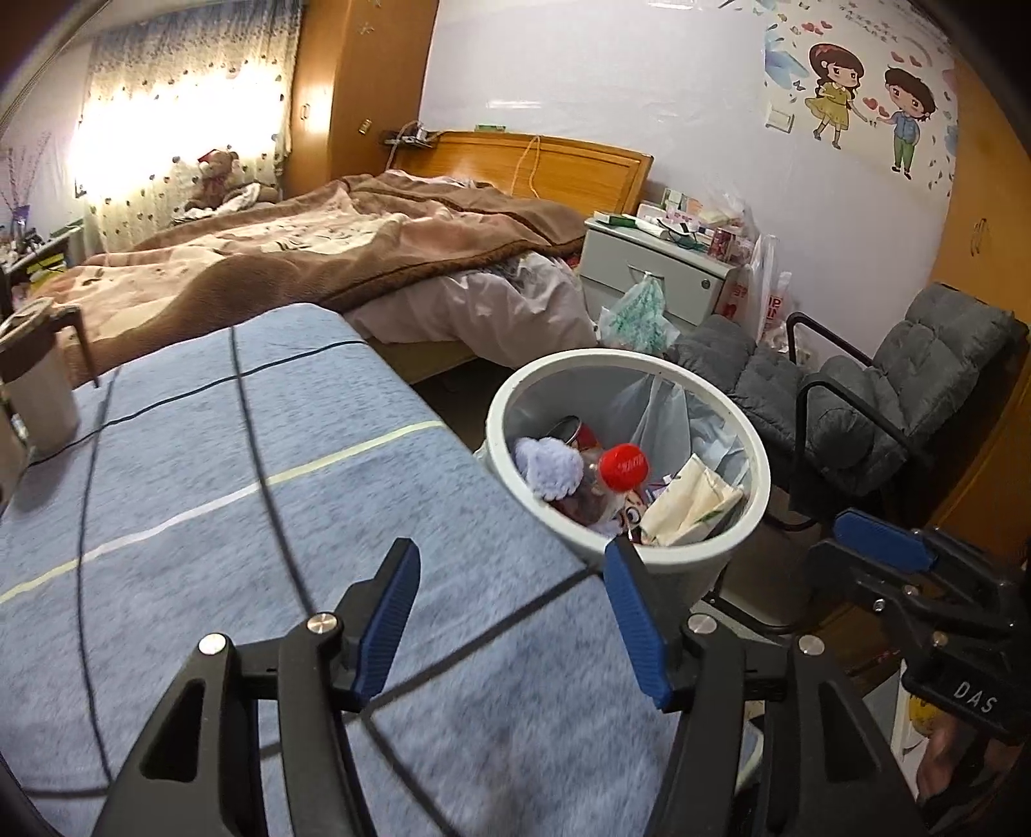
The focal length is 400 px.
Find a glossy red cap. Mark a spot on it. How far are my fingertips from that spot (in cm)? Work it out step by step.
Where the fingertips would meet: at (508, 545), depth ≈ 13.1 cm
Glossy red cap: at (623, 465), depth ≈ 24.9 cm
Ahead = object depth - fingertip depth = 24.9 - 13.1 = 11.8 cm
Right of the fingertips ≈ 7.4 cm
Down from the fingertips ≈ -2.0 cm
Distance = √(ahead² + right² + down²) = √(11.8² + 7.4² + (-2.0)²) = 14.1 cm
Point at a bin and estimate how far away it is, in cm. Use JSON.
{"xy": [676, 554], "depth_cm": 22.8}
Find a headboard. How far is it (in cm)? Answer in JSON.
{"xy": [580, 168], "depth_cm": 121.4}
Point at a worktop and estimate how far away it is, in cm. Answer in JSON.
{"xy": [192, 503], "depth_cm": 19.8}
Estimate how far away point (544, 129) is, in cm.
131.5
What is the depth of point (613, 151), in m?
1.113
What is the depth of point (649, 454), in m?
0.421
